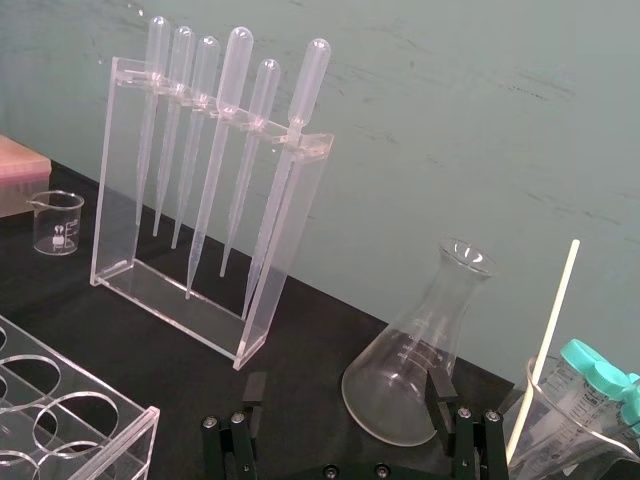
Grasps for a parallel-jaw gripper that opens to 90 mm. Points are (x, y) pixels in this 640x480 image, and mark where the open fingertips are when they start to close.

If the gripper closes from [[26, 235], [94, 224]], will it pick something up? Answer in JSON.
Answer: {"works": true}

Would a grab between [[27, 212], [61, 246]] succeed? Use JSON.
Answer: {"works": true}

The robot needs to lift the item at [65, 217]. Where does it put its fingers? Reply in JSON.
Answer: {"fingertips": [[8, 220], [99, 231]]}

